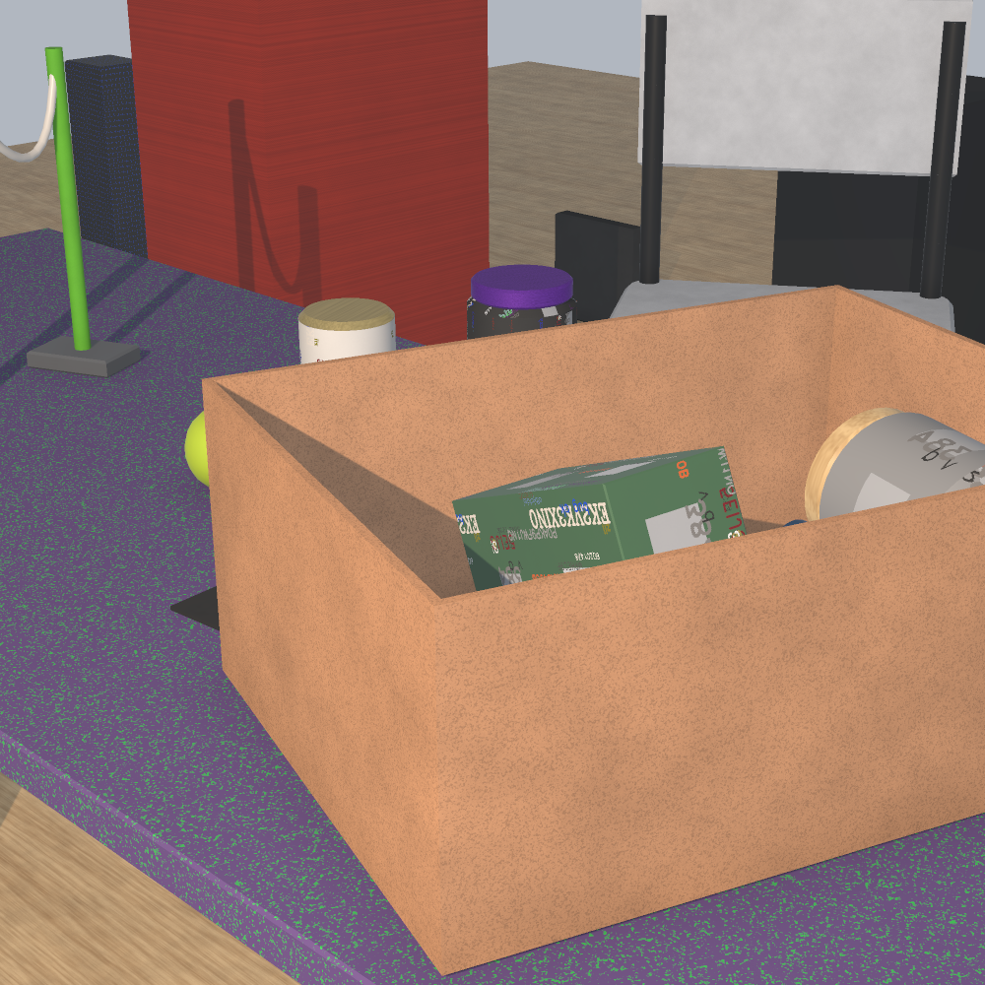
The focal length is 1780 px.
- What is the distance between the camera and the surface at [210, 12] in centimeters?
= 215.0
- What is the distance between the camera and the surface at [341, 745] in centimeters?
= 81.1
- What is the distance between the camera and the surface at [181, 360] in centimeters?
= 151.3
- What is the distance between the camera and the surface at [451, 883] in centimeters?
= 72.3
- What is the distance between the camera and the surface at [372, 421] in centimeters?
= 97.1
- What is the distance between the camera and the surface at [651, 977] in centimeters?
= 74.0
